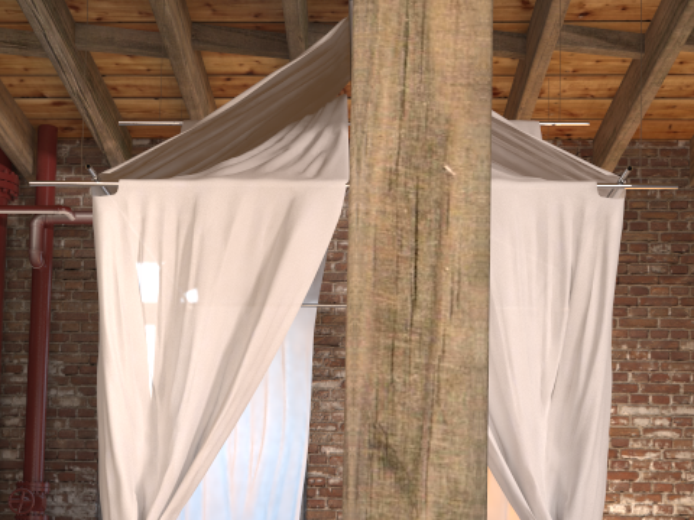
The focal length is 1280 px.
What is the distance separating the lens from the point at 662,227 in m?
7.96

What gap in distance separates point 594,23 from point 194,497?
309 cm

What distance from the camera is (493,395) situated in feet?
14.1

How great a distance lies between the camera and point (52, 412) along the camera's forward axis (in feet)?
25.5

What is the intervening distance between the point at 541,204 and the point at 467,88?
68.9 inches

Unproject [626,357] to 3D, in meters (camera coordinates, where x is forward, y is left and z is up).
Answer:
(7.79, -1.69, -0.60)

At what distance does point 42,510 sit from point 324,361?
192cm

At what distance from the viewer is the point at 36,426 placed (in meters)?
7.50

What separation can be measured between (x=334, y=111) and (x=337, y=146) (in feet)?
1.33

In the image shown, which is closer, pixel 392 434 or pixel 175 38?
pixel 392 434

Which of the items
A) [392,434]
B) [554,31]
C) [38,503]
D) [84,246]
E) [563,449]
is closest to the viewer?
[392,434]

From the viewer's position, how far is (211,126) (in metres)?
4.62

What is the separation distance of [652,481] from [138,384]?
4279 mm

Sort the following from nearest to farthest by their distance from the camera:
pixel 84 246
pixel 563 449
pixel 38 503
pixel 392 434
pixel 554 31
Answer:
pixel 392 434
pixel 563 449
pixel 554 31
pixel 38 503
pixel 84 246

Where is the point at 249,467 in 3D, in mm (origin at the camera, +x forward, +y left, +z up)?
(6404, 492, -1051)

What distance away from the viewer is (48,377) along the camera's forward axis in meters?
7.81

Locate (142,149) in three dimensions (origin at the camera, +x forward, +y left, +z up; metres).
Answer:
(8.12, 1.29, 0.69)

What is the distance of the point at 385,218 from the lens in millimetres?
2623

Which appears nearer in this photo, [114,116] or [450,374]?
[450,374]

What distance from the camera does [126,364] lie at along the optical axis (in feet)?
14.0

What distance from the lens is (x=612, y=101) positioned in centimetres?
749

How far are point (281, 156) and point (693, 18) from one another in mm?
2277
